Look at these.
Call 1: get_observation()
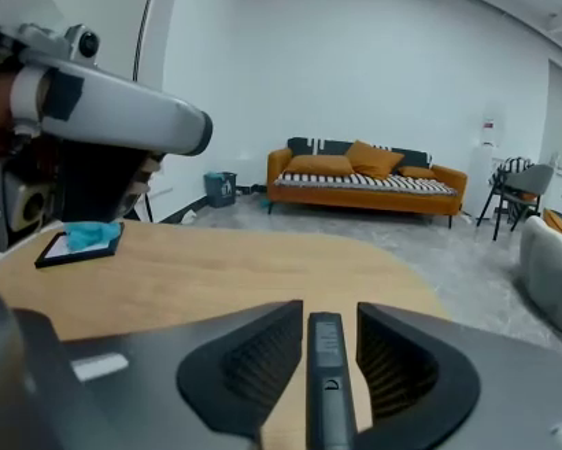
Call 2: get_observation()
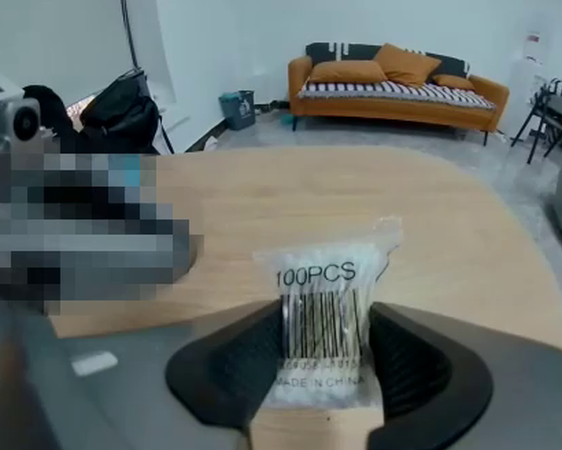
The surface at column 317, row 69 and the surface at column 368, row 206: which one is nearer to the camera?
the surface at column 368, row 206
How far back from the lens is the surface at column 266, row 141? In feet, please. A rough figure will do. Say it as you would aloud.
five feet
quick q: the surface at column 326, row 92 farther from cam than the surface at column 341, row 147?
yes
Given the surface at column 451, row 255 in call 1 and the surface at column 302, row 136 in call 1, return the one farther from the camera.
the surface at column 302, row 136 in call 1
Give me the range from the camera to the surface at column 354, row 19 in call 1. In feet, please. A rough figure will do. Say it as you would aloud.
five feet
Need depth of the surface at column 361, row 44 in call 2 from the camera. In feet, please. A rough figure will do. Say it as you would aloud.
four feet
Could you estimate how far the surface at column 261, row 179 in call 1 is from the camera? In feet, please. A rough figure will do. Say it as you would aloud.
eight feet
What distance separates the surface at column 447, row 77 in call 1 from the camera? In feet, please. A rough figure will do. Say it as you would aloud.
five feet
